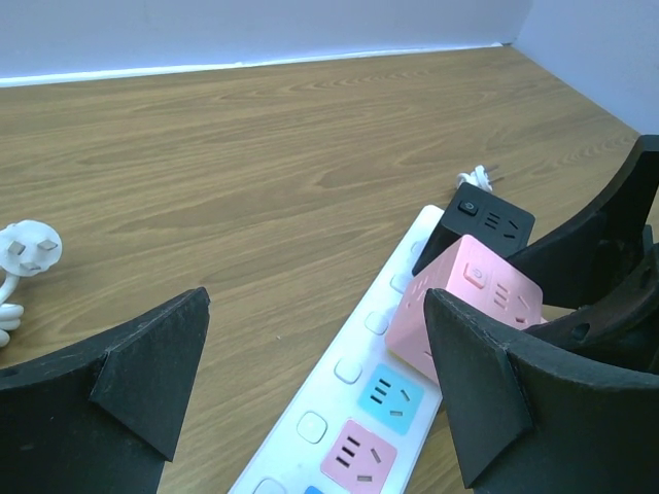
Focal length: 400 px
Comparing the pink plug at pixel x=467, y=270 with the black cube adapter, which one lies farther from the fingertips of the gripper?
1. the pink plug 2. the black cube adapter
2
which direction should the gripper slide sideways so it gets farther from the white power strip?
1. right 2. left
2
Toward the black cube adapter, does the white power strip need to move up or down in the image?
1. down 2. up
2
